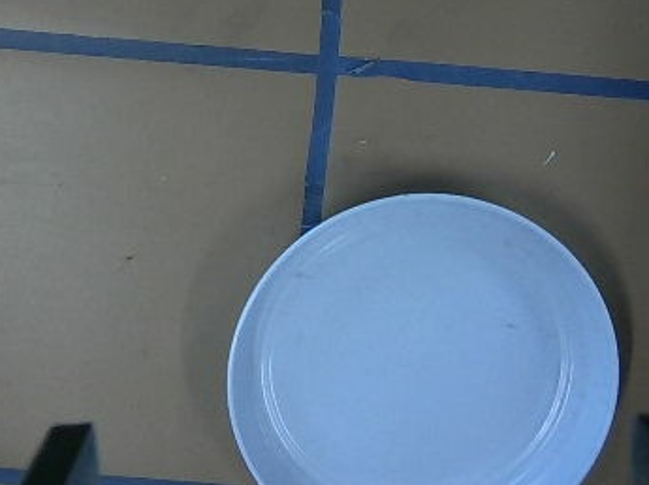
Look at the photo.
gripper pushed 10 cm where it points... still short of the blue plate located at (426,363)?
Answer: Yes
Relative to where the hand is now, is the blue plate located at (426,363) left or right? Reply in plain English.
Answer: Right, as far as I can tell.
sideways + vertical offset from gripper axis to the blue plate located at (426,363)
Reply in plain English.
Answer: It's 5.8 cm to the right and 9.9 cm down.
